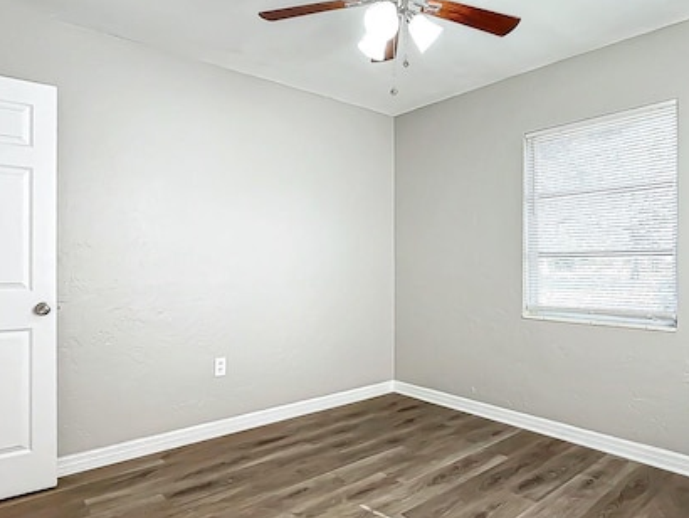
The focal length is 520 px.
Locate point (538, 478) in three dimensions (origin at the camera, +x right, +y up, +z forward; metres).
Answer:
(1.08, -1.23, 2.80)

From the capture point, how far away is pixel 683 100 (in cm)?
292

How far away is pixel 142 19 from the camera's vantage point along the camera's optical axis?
2.98m

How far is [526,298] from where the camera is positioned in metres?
3.68

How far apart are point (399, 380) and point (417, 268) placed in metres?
1.05

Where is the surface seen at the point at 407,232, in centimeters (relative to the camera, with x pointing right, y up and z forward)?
(57, 23, 460)

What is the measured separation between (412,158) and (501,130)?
916 millimetres

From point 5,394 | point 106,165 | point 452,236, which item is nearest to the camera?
point 5,394

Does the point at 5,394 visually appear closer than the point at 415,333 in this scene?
Yes

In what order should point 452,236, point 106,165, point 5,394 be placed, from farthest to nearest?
1. point 452,236
2. point 106,165
3. point 5,394

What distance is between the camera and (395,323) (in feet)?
15.4

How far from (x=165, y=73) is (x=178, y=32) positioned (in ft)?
1.08

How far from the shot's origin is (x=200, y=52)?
3422 mm

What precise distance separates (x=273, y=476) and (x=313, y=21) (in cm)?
258

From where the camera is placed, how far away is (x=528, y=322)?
3648mm

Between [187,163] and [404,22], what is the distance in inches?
64.9

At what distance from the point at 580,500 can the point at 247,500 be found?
1.69 metres

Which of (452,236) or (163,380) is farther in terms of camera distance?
(452,236)

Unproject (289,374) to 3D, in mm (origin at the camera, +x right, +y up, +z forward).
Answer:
(-419, -894, 3968)

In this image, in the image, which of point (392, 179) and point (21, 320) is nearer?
point (21, 320)

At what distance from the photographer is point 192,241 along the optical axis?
3.50 m

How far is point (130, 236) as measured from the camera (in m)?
3.23

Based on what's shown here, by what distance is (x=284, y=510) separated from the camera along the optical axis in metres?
2.47
